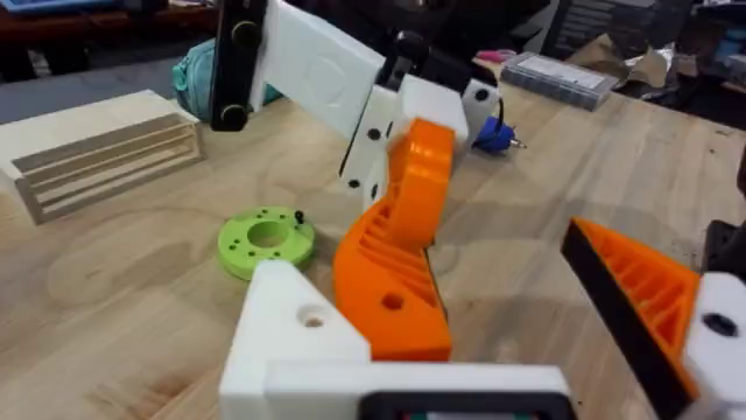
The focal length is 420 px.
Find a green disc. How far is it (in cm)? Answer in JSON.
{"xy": [265, 233], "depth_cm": 40.9}
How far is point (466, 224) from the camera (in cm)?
46.9
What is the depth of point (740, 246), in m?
0.405
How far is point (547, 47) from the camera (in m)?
1.747
